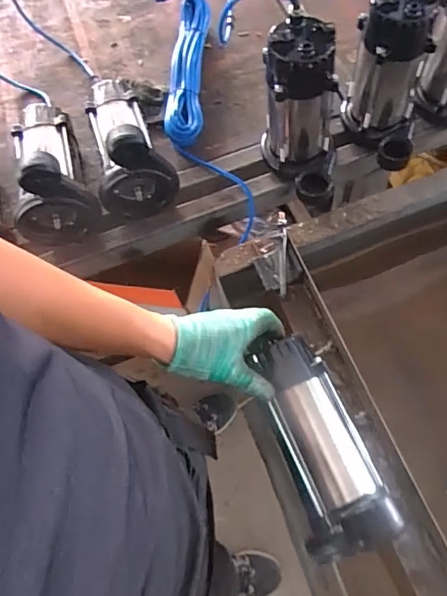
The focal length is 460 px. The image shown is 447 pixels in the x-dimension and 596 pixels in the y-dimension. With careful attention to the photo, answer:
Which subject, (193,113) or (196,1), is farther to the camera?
(196,1)

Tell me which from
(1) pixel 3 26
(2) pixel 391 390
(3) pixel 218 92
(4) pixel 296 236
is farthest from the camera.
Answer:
(1) pixel 3 26

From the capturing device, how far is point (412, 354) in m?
0.768

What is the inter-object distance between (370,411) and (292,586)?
2.909 feet

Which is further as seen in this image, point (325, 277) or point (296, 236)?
point (325, 277)

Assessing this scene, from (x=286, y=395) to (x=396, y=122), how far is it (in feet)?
1.596

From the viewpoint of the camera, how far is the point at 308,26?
1.775ft

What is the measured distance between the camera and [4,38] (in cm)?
94.9

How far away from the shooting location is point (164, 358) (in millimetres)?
474

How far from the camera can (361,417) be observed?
0.596m

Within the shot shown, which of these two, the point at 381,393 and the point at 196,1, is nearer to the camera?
the point at 381,393

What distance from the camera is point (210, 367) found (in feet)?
1.611

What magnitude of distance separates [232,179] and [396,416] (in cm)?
48.0

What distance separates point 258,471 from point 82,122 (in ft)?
3.320

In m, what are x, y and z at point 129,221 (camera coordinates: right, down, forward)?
(-0.150, -0.124, 0.739)

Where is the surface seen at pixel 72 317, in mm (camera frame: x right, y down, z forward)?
(-143, 18, 446)

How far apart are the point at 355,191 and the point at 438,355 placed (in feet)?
1.061

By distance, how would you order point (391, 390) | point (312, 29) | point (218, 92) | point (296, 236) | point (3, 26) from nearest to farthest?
point (312, 29) → point (296, 236) → point (391, 390) → point (218, 92) → point (3, 26)

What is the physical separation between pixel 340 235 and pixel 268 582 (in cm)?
93.0

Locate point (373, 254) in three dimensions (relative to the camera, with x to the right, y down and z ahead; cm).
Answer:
(26.9, -7.9, 79.6)

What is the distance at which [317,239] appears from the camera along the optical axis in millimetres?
694

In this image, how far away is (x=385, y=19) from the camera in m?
0.551

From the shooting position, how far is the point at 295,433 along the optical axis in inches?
20.74
